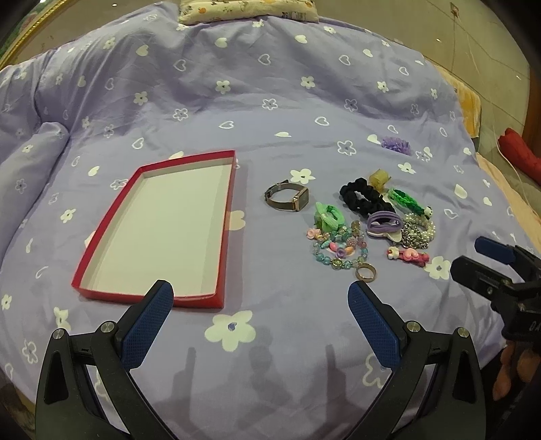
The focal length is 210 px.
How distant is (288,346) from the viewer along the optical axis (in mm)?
135

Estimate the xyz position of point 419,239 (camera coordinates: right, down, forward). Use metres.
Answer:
(0.203, 0.021, 0.210)

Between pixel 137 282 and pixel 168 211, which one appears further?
pixel 168 211

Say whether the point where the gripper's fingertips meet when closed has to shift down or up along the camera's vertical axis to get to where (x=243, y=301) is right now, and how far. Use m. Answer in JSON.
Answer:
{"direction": "down", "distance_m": 0.036}

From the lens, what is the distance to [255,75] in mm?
501

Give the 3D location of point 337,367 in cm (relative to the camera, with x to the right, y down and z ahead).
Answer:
(5.6, 10.6, 11.9)

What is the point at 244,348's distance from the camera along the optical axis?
0.134 m

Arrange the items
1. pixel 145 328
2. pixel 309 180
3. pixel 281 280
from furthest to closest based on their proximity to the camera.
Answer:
pixel 309 180
pixel 281 280
pixel 145 328

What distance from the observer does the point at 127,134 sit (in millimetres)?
474

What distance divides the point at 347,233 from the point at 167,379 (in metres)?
0.235

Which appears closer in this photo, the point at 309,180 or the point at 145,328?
the point at 145,328

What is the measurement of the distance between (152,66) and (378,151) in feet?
2.100

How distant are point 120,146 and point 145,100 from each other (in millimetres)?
150

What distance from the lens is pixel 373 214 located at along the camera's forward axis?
0.237 meters

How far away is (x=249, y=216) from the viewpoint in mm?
271

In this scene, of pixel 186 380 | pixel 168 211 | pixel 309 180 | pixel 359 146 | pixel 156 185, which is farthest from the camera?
pixel 359 146

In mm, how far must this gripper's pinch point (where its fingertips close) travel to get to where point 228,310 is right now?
59

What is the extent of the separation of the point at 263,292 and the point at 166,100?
57.2cm

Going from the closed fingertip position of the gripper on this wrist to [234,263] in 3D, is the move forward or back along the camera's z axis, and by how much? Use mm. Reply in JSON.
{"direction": "forward", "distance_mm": 82}

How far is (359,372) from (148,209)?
0.350 meters

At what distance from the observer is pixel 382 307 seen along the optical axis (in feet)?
0.248

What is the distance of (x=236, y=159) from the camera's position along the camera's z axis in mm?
395

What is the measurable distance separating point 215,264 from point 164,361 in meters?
0.115

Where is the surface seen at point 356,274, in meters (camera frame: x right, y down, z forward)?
(0.095, 0.052, 0.188)

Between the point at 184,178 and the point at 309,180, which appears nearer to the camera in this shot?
the point at 309,180

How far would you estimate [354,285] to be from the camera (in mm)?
99

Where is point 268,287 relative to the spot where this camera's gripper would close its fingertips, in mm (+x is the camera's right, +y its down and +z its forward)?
(7, 25, 57)
